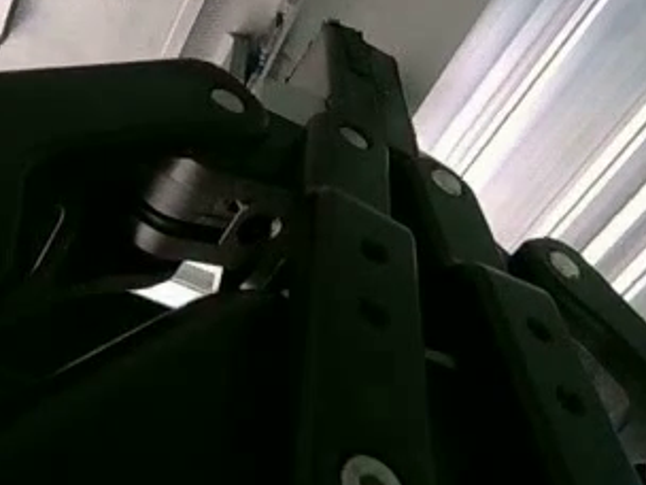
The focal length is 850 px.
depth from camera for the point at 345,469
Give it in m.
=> 0.070 metres or so.
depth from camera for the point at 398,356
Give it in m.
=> 0.085 metres or so.
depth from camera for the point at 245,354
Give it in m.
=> 0.085 metres or so.
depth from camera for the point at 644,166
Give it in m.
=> 0.275 metres or so.
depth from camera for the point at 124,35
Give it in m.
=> 0.234 metres or so.
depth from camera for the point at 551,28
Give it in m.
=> 0.244 metres or so.
